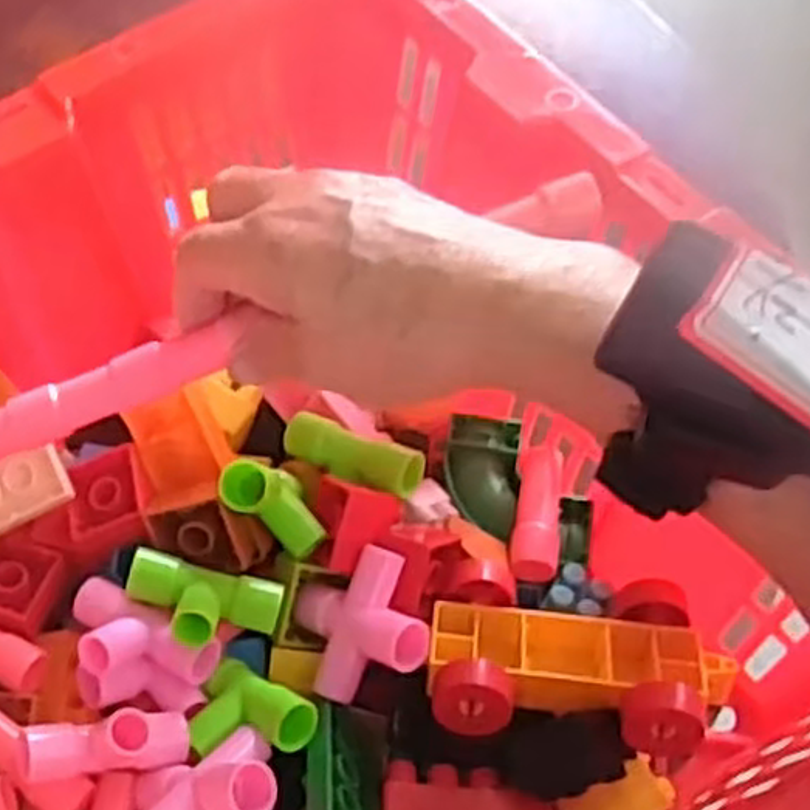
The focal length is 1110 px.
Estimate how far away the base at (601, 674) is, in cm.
40.2
